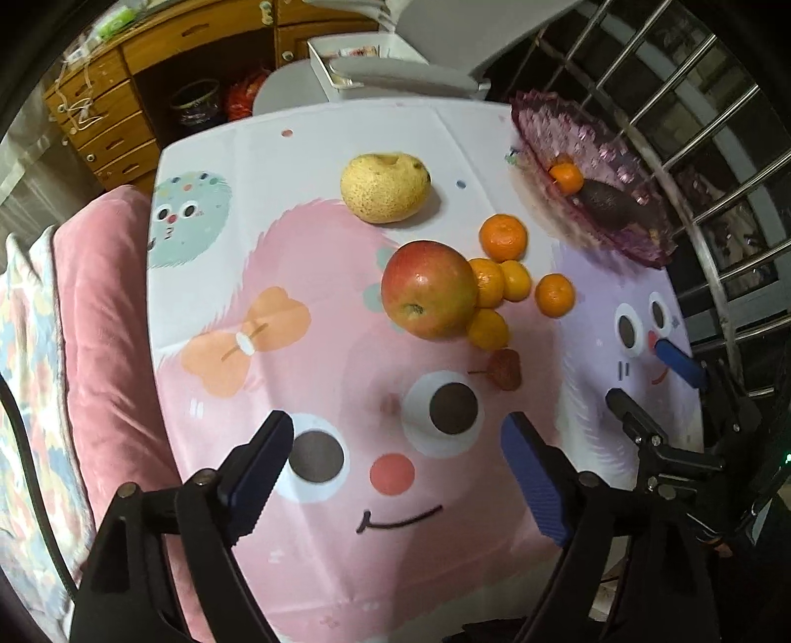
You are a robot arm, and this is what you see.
Question: I'm curious how wide the red apple is. Roughly is fine. Reply in plain English.
Answer: 67 mm

Question: How much distance separates the camera from the yellow pear? Roughly is fine. Reply in plain English.
Answer: 209 mm or so.

Question: Give the depth of the red apple relative to the camera. Roughly is fine. Reply in plain English.
Answer: 192 mm.

Question: Tell me how far it is between the red apple near (429, 284) and the yellow pear near (383, 188). Roughly is fine. Reply in plain English.
Answer: 85 mm

